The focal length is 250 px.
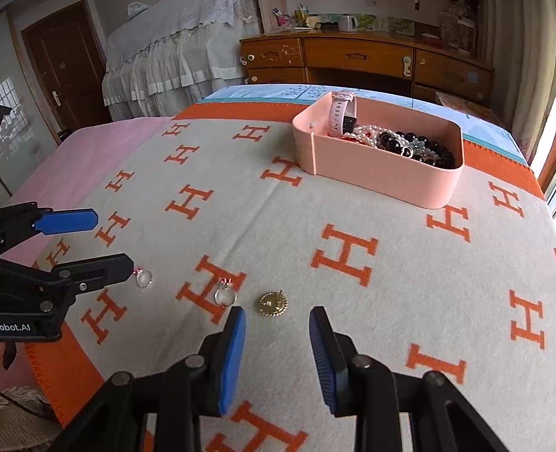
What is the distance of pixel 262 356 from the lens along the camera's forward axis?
0.474ft

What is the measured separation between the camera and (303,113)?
0.855 feet

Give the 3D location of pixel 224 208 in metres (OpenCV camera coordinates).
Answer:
(-0.053, -0.018, 0.243)

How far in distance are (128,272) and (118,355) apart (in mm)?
82

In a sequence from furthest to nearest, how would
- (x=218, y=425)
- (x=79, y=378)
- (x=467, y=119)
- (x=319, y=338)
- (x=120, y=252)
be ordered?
(x=467, y=119) > (x=120, y=252) > (x=79, y=378) > (x=218, y=425) > (x=319, y=338)

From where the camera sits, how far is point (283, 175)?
26.5 centimetres

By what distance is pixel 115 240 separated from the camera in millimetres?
242

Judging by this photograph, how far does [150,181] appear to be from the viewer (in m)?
0.309

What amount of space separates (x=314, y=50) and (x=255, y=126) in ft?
2.936

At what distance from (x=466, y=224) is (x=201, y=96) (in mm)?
1501

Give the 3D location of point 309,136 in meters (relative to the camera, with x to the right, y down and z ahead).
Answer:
(0.030, -0.084, 0.225)

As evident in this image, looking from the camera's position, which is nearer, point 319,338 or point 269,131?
point 319,338

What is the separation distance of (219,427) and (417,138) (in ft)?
1.158

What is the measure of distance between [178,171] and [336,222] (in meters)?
0.219

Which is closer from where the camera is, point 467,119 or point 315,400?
point 315,400

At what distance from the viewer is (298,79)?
1.091 meters

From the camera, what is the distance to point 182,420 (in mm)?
46

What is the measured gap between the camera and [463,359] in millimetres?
115

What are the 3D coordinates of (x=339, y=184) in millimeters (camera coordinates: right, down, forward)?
(60, -41, 243)

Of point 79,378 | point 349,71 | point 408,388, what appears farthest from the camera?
point 349,71

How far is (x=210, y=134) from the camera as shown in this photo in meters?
0.370

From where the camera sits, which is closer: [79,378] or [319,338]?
[319,338]

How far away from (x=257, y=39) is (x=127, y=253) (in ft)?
4.034
